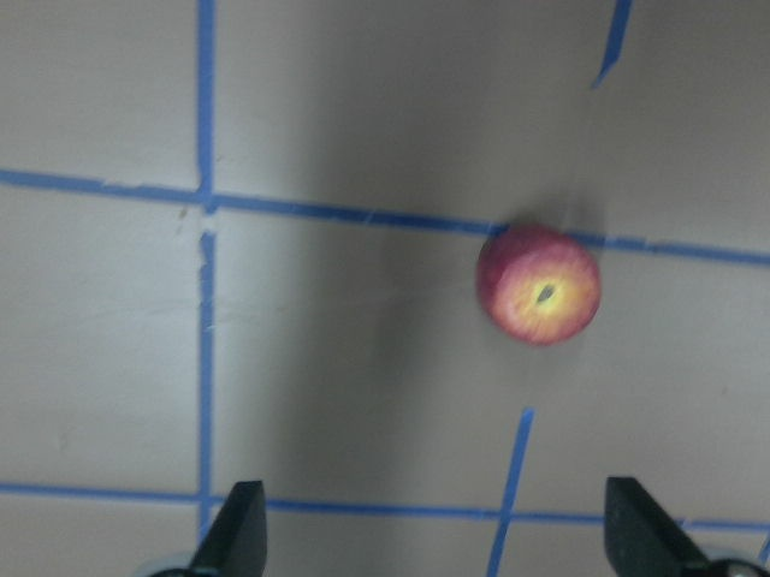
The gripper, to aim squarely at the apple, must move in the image up.
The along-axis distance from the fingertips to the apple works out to 22.4 centimeters.
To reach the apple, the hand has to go right.
